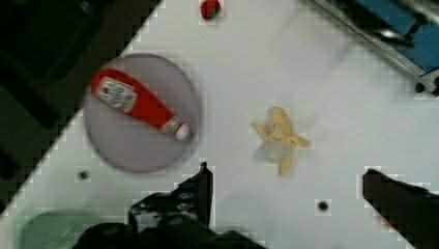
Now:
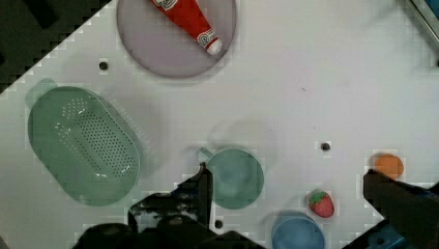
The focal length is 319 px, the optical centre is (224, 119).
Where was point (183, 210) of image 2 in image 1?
on the gripper
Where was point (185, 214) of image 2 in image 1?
on the gripper
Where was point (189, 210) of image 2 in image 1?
on the gripper
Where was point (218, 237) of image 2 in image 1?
on the gripper
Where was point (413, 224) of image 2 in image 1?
on the gripper
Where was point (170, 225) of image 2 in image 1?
on the gripper
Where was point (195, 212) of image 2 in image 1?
on the gripper
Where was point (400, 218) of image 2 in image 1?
on the gripper
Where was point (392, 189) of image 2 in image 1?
on the gripper
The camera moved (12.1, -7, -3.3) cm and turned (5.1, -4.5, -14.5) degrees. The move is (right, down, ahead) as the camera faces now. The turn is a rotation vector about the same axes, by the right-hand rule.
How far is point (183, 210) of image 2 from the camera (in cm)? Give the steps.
Same point in image 1: it moves with the camera, so can't triangulate
Depth ≈ 11.0 cm
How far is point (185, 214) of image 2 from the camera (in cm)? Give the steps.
Same point in image 1: it moves with the camera, so can't triangulate
Depth ≈ 10.6 cm
